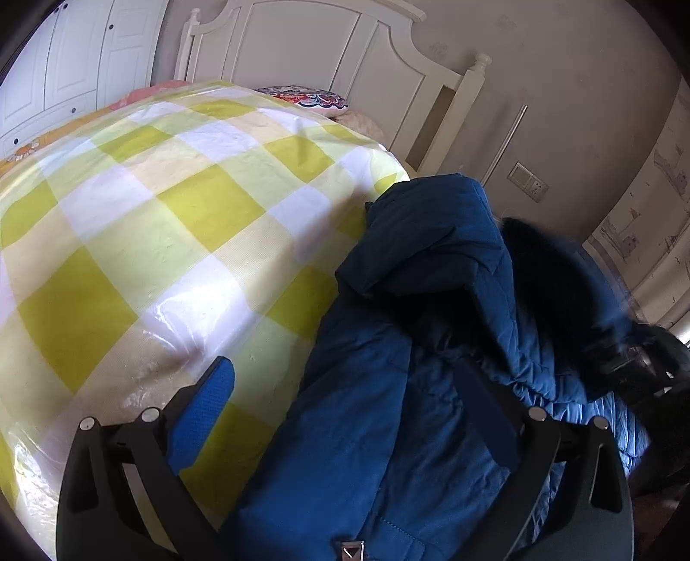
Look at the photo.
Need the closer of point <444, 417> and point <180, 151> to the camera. Point <444, 417>.
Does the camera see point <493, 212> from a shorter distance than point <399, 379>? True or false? False.
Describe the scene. A bed with a pale wooden headboard is covered by a shiny checked sheet, and a quilted dark garment lies along its near side. White cupboards stand at the upper left, and a curtain hangs on the right near a wall socket. Two dark gripper fingers with blue pads show at the bottom, and something dark is blurred at the right.
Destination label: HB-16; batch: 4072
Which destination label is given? The destination label is HB-16.
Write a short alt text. A gripper is held over a padded garment beside a bed in a bedroom.
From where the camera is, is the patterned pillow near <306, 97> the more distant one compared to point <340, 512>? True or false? True.
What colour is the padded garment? Dark blue.
